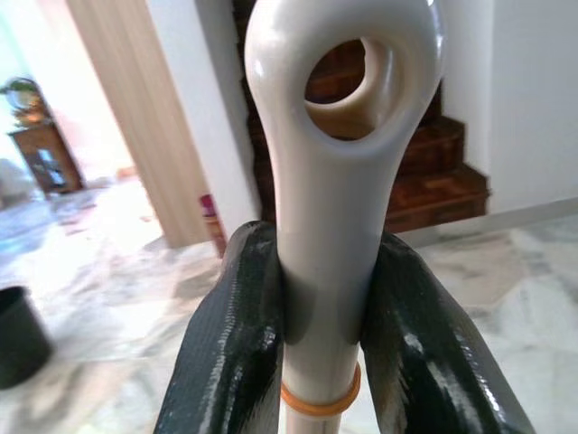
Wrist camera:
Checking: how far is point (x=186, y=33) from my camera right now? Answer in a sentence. Measured from the camera, point (x=186, y=33) is 41.0 inches away.
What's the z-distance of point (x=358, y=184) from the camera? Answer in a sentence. The distance from the camera to point (x=358, y=184) comes out to 2.4 inches.
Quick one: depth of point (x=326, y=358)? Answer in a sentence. Along the camera's viewing axis, point (x=326, y=358) is 3.3 inches out.
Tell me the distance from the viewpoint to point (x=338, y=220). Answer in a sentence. The picture puts point (x=338, y=220) at a depth of 2.5 inches.
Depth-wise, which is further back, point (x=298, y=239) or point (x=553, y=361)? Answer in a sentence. Between point (x=298, y=239) and point (x=553, y=361), the greater distance from the camera belongs to point (x=553, y=361).
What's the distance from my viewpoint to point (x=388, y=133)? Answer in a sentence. The distance from the camera to point (x=388, y=133) is 2.4 inches.
